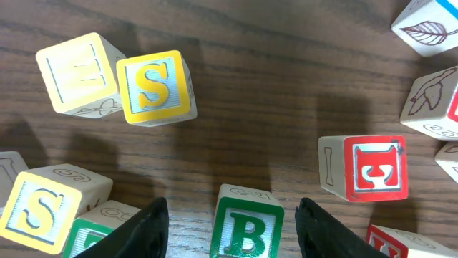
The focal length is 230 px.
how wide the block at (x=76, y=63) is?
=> Roughly 1.2 inches.
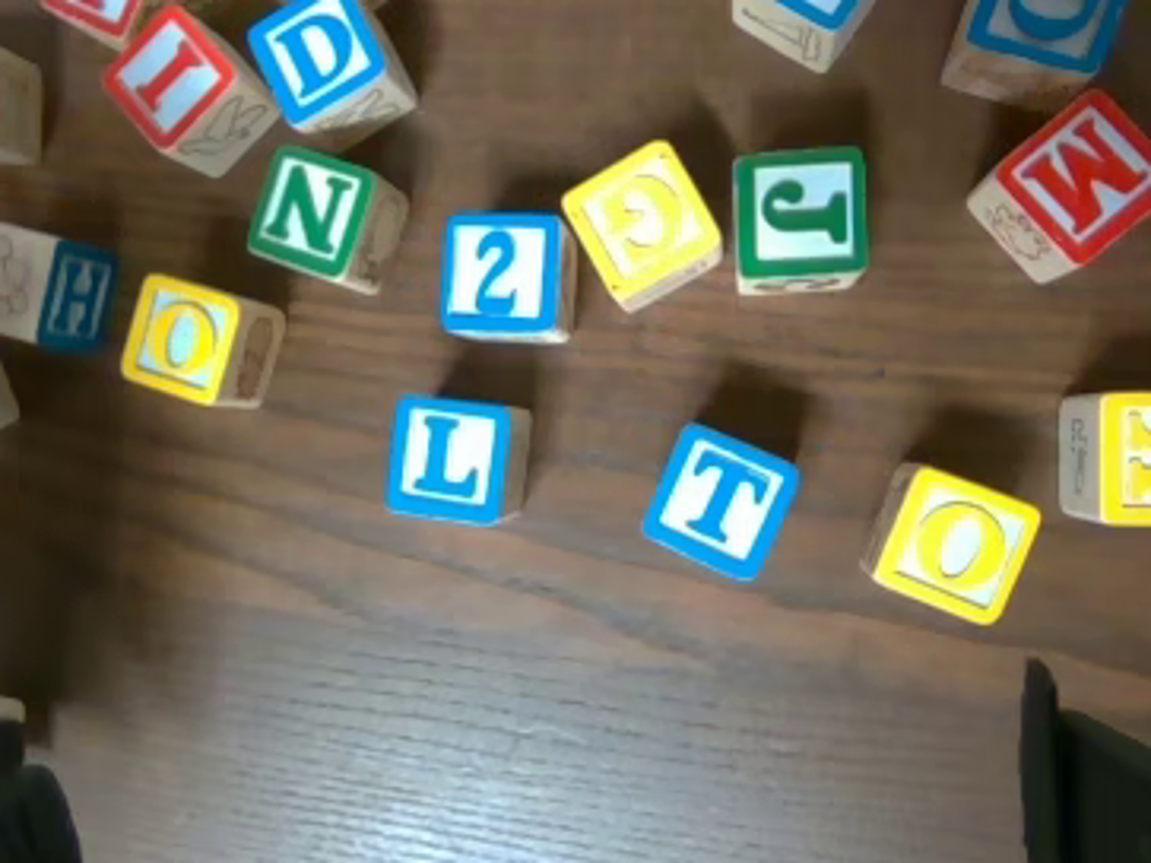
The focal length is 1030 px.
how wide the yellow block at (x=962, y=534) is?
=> Roughly 1.2 inches.
